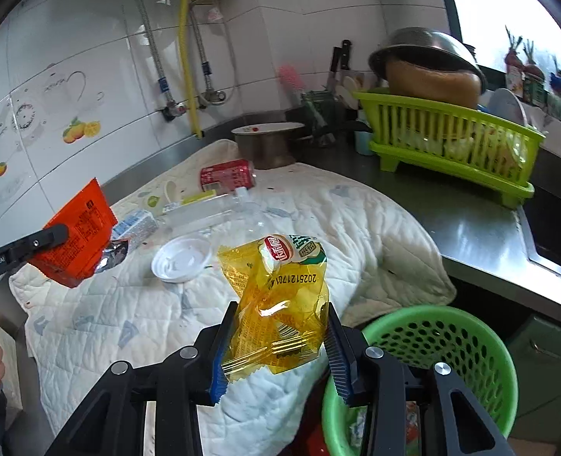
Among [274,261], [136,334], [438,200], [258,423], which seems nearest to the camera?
[274,261]

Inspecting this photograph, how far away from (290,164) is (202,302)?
1.342 feet

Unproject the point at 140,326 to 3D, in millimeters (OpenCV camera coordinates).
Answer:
(-181, 123, 248)

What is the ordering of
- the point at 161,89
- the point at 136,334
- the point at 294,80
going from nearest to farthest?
the point at 136,334 → the point at 161,89 → the point at 294,80

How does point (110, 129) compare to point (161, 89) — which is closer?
point (110, 129)

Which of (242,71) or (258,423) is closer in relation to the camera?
(258,423)

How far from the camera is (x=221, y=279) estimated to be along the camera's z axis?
294mm

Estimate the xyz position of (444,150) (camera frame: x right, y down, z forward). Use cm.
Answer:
(32.8, -16.4, 37.7)

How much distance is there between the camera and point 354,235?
0.31 metres

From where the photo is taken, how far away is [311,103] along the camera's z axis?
617 mm

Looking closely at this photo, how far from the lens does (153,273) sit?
329mm

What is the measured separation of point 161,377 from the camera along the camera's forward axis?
0.187 ft

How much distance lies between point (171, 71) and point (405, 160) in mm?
627

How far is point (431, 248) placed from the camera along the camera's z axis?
0.28m

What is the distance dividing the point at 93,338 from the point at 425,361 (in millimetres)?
537

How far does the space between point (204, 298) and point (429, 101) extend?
484 mm

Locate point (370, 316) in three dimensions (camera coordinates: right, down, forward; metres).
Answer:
(0.173, 0.168, 0.411)

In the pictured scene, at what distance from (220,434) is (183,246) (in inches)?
11.14

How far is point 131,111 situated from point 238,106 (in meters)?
0.36

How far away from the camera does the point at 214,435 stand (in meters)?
0.15

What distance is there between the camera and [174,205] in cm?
37.6

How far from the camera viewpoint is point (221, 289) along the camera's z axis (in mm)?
279
